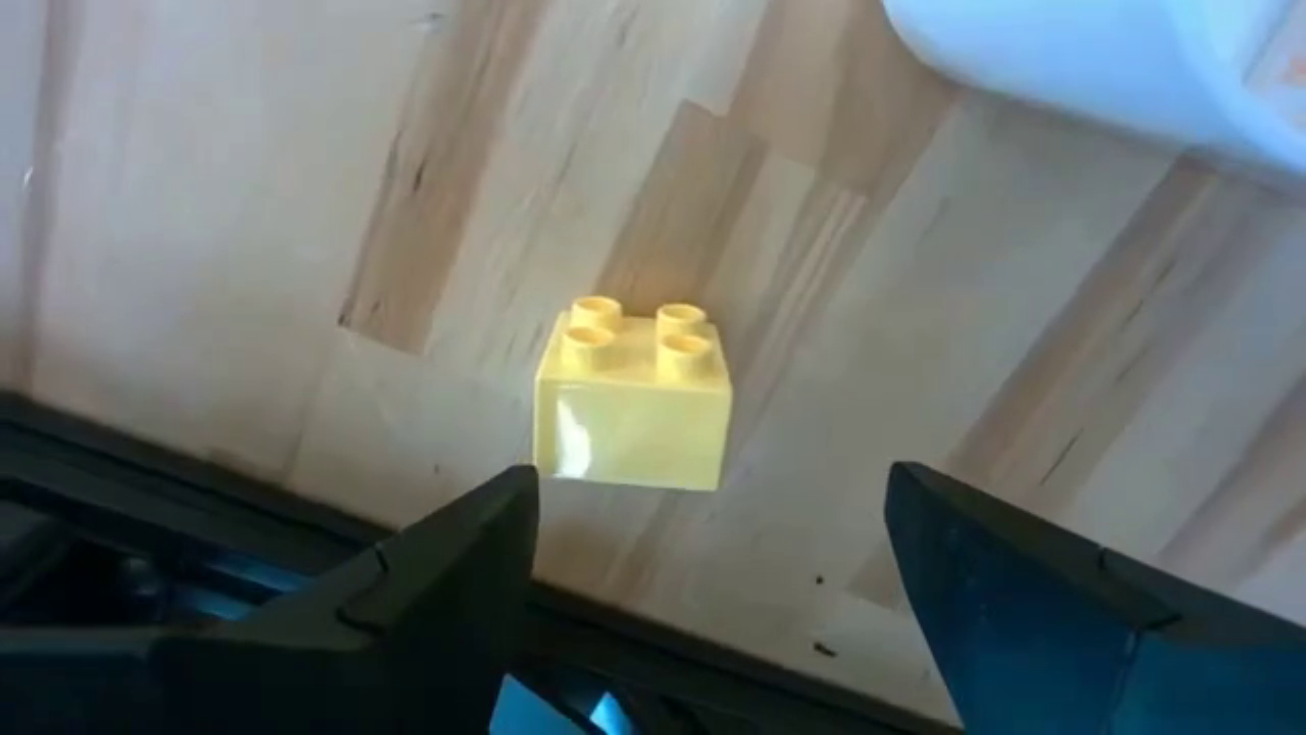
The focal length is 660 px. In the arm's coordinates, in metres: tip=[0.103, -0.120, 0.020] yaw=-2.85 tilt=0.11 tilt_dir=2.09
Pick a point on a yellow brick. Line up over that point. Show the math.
Yellow brick: at (635, 399)
Going straight down, the gripper lands at: (718, 482)
Gap right in the image ≈ -0.013 m
Gap up in the image ≈ 0.015 m
Image right, in the arm's axes = (cos(yaw), sin(yaw)) = (cos(-2.85), sin(-2.85)) = (-0.958, -0.287)
Image up, in the arm's axes = (-sin(yaw), cos(yaw)) = (0.287, -0.958)
Move = gap right * image right + gap up * image up = -0.013 * (-0.958, -0.287) + 0.015 * (0.287, -0.958) = (0.017, -0.011) m
New position = tip + move = (0.103, -0.120) + (0.017, -0.011) = (0.120, -0.131) m
Distance to move = sqrt(0.017^2 + (-0.011)^2) = 0.02025 m
Lined up already (within 0.02 m)? 0.02025 >= 0.02, so no
